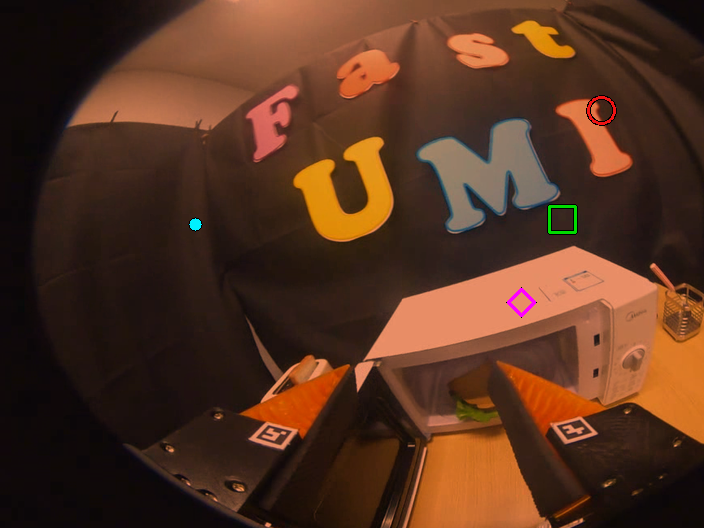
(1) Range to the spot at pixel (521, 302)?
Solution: 11.9 inches
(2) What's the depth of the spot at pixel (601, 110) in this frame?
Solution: 14.9 inches
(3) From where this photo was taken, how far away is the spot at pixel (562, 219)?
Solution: 20.6 inches
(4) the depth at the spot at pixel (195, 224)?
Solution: 36.6 inches
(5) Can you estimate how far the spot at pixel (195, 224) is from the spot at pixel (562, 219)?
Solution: 49.2 inches
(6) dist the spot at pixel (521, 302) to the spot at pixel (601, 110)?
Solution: 29.8 inches
